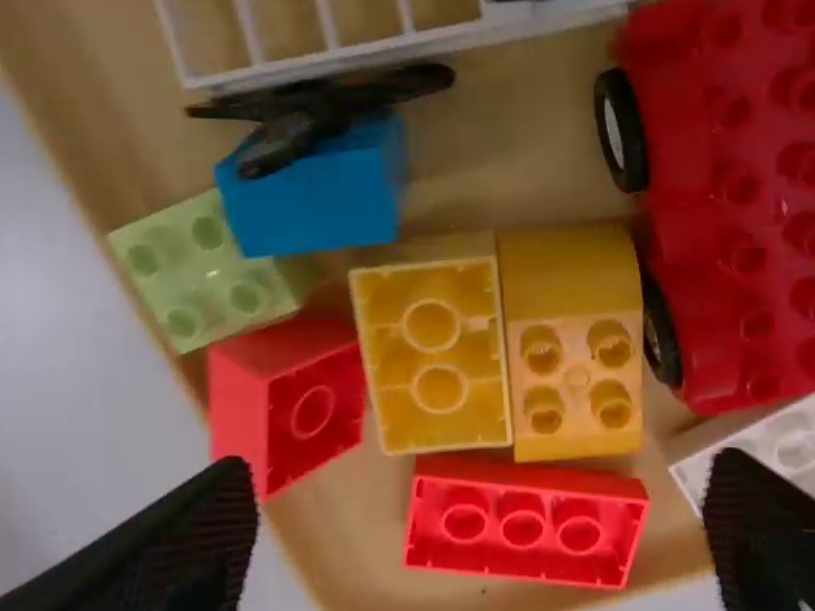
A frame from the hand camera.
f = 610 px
**Question:** Viewed upside down, would the blue block near <314, 198> look higher in the photo than the red block near <527, 526>?
**Answer:** no

**Question:** Of the two ends of the x-interval covering the blue block near <314, 198> and the red block near <527, 526>, which, left or right, is set by the blue block near <314, 198>?
**Answer:** left

**Question:** Camera's view: is leftward or rightward the way to push the red block near <527, 526> so it ends up touching the blue block near <314, 198>?
**Answer:** leftward

